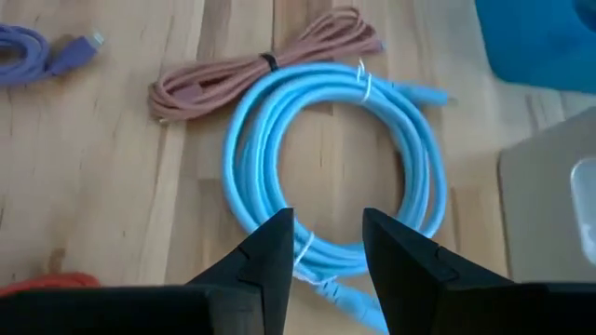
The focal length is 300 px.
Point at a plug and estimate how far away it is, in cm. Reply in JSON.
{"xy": [77, 54], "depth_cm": 15.3}
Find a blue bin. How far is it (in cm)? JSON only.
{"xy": [538, 32], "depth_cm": 21.2}
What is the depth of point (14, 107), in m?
0.14
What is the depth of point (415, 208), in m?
0.17
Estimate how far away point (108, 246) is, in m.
0.14
